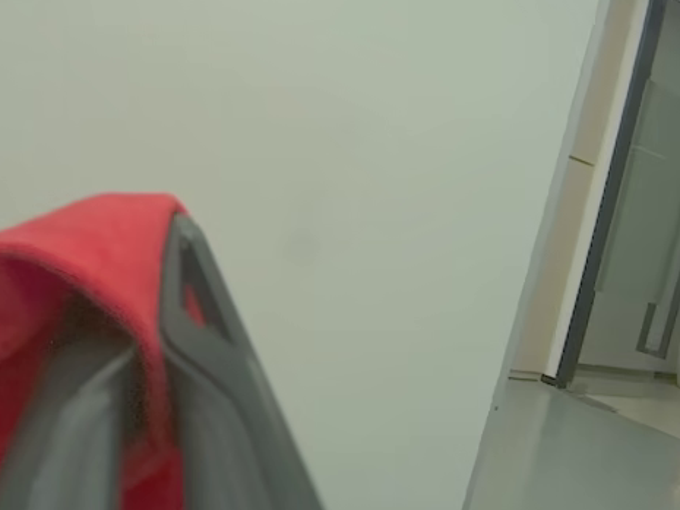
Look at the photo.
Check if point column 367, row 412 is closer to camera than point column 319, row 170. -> No
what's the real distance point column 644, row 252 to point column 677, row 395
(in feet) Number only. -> 2.8
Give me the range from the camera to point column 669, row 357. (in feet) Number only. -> 17.0
